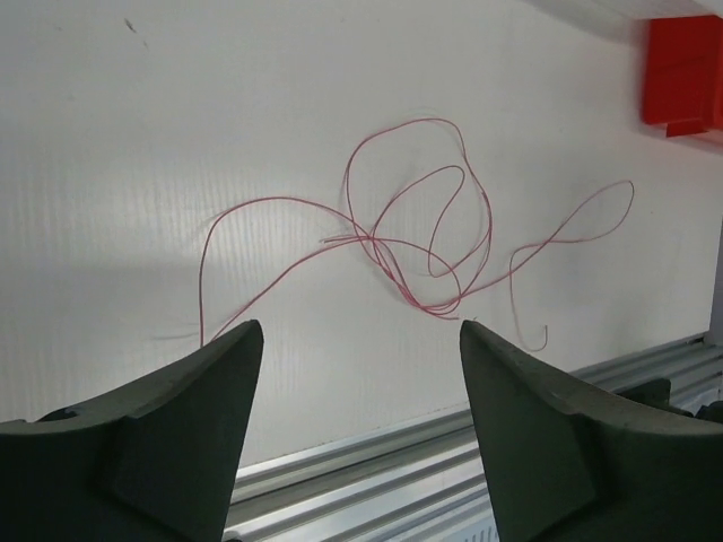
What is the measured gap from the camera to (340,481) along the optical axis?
1.162 ft

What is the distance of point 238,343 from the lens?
0.389 ft

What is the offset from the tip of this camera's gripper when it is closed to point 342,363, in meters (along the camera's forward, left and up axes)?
(0.189, 0.004, -0.044)

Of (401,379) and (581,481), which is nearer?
(581,481)

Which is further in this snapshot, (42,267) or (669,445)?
(42,267)

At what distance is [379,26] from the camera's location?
315mm

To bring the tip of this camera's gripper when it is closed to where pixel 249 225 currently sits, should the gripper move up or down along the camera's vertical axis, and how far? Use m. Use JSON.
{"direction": "up", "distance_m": 0.055}

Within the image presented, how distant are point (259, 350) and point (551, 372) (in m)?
0.087

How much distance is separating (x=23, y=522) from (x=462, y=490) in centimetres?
44.1

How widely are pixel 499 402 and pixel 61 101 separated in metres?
0.255

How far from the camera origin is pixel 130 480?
0.216ft

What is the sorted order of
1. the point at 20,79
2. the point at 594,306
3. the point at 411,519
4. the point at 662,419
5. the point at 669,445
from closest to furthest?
the point at 669,445 < the point at 662,419 < the point at 20,79 < the point at 411,519 < the point at 594,306

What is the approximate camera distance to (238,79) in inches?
10.67

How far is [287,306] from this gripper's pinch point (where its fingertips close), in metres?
0.165

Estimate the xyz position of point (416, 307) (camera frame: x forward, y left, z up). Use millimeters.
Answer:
(366, -55, -20)

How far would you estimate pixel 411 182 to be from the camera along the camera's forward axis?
0.347 metres

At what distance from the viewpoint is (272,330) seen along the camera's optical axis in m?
0.306

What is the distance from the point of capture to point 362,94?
315 millimetres

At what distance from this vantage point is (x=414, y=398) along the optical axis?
14.96 inches

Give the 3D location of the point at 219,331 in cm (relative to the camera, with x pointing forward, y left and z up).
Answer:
(28.7, 8.4, -3.1)

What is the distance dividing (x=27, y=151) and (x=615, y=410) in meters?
0.272

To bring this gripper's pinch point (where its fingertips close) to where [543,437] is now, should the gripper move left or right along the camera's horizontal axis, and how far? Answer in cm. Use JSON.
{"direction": "right", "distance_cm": 3.6}

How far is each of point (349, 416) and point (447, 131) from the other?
0.245 m

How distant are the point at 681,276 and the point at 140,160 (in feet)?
2.274

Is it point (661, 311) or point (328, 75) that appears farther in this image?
point (661, 311)

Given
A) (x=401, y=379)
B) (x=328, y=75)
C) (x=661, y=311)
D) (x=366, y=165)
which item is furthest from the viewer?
(x=661, y=311)

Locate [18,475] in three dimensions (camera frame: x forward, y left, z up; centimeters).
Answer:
(4.9, 3.6, -2.1)
